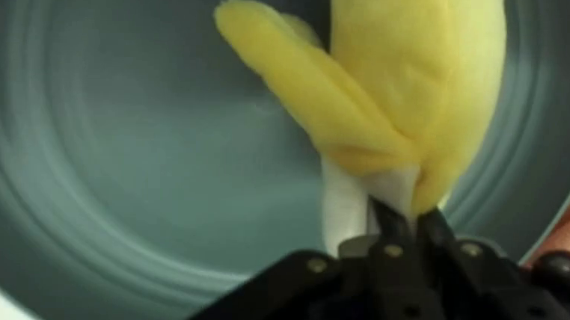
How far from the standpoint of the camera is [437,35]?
131mm

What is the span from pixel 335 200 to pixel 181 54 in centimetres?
9.3

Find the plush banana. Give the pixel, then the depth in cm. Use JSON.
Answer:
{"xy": [421, 40], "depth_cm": 13.3}

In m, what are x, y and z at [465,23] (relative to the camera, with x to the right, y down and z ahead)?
(0.043, -0.033, 0.131)

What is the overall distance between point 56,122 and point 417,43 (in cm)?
14.1

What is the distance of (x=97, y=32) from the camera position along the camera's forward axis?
20.1cm

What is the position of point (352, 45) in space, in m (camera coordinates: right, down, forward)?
(0.018, -0.031, 0.146)

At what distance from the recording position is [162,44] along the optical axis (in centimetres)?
20.7

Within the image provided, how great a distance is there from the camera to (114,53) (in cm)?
20.5

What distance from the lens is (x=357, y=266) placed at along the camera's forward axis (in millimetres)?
129

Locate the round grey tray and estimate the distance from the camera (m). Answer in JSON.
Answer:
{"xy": [149, 114], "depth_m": 0.217}

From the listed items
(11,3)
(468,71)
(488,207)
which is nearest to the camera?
(468,71)

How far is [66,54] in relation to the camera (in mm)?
201

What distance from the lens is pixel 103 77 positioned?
0.21 meters

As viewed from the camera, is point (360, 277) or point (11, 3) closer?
point (360, 277)

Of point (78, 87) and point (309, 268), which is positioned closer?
point (309, 268)

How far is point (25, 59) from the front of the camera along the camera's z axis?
0.20 m

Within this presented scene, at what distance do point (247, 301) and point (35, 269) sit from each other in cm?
14.1
